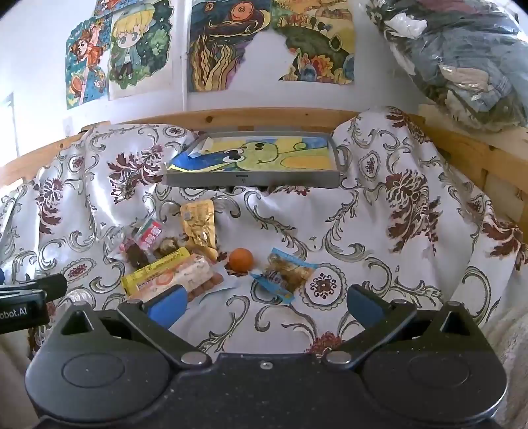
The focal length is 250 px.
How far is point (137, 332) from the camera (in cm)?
6.4
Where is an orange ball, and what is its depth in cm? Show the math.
Pixel: (241, 259)
Edge pixels: (228, 260), (254, 260)
Size in the image = 254 − 228 = 26 px
Physical size ≈ 3.7 cm
Depth = focal length × physical size / size in the image = 250 × 3.7 / 26 = 35.6 cm
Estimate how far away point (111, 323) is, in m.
0.07
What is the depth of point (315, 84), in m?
0.66
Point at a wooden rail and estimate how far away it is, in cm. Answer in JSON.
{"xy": [251, 115], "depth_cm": 65.1}
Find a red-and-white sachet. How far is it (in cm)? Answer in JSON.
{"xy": [150, 235], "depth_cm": 37.1}
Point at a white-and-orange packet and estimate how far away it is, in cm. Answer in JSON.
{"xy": [184, 275], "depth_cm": 27.4}
